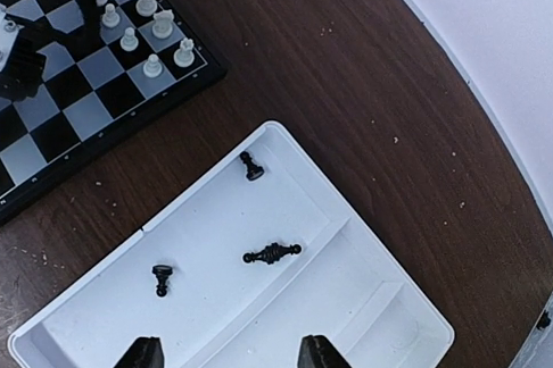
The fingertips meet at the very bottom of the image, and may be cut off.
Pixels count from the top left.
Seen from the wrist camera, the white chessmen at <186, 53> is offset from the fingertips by 3.6 cm to the left.
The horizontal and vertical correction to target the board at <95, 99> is 11.0 cm to the left and 0.3 cm up.
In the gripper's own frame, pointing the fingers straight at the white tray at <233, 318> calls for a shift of 0.5 cm to the right and 15.4 cm down.
